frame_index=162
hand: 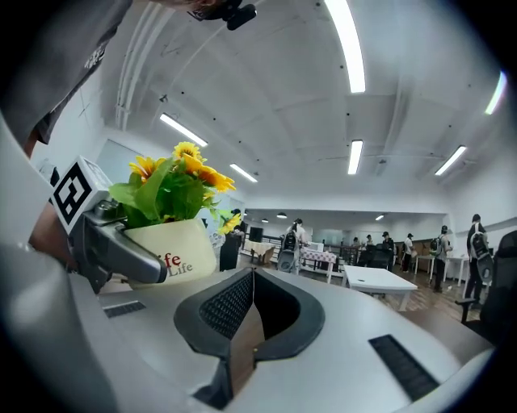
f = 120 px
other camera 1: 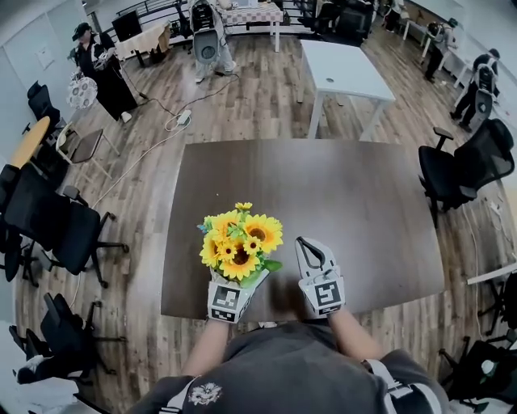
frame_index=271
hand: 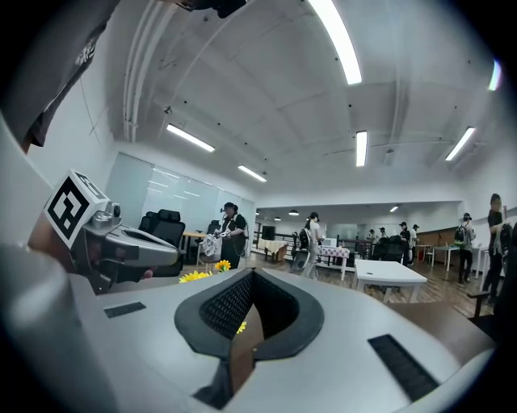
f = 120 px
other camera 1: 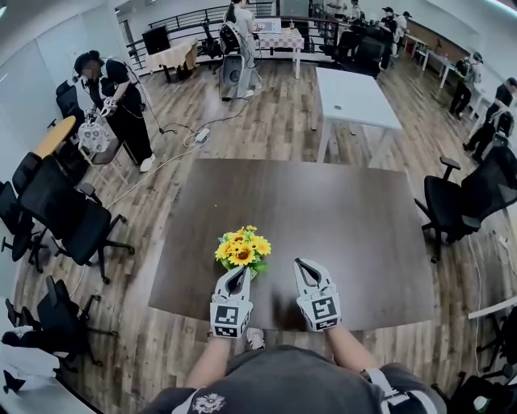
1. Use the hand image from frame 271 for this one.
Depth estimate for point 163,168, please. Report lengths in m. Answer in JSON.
{"estimate_m": 3.03}
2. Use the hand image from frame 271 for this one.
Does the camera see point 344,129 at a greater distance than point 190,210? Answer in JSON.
{"estimate": false}
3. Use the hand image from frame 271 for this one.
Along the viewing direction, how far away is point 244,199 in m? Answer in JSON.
{"estimate_m": 5.54}
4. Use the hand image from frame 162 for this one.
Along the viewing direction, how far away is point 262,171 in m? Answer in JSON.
{"estimate_m": 5.38}
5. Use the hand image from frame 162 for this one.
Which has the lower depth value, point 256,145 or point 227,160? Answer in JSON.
{"estimate": "point 256,145"}
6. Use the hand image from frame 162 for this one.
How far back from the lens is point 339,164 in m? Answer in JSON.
{"estimate_m": 3.78}
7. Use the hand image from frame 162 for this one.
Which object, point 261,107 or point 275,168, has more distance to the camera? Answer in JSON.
{"estimate": "point 275,168"}
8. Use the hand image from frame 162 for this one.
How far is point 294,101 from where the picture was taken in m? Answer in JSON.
{"estimate_m": 2.13}
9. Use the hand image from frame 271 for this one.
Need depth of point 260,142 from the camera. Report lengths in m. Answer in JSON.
{"estimate_m": 3.80}
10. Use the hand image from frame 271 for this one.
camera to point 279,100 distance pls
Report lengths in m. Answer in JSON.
{"estimate_m": 2.22}
